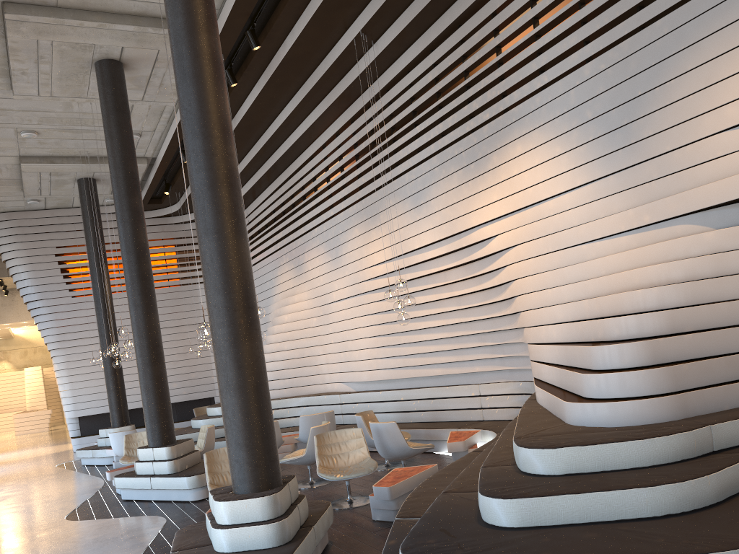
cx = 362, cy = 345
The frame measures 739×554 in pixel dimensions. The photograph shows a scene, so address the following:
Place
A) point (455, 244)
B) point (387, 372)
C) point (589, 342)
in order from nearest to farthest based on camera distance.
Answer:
1. point (589, 342)
2. point (455, 244)
3. point (387, 372)

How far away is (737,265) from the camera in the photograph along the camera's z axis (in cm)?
463

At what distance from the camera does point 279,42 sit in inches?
343

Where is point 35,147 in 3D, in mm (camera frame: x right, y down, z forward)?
(-6013, -3655, 11722)

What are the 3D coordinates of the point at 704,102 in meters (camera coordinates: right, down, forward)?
(2.61, -1.85, 4.84)

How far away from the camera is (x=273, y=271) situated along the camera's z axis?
545 inches

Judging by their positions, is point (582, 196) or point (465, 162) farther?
point (465, 162)

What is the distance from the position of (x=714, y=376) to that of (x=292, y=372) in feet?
28.7

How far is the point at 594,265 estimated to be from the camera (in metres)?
5.82

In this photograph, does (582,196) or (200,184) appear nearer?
(200,184)

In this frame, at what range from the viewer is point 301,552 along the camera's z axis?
445 centimetres

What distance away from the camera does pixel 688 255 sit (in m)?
4.91

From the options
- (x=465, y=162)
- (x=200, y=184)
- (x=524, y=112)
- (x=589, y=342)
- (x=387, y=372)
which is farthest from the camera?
(x=387, y=372)

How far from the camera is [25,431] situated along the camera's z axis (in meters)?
26.7

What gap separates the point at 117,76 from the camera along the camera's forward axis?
8667 mm

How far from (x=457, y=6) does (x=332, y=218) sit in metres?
4.35

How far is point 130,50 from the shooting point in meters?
8.47

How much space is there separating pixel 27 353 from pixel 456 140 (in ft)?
107

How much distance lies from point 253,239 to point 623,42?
35.0 ft

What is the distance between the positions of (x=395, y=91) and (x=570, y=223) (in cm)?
385

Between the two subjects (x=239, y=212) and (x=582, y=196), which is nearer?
(x=239, y=212)

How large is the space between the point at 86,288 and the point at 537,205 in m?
14.4

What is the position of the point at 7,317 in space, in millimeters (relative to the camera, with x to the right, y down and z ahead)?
(-14842, -1175, 26637)
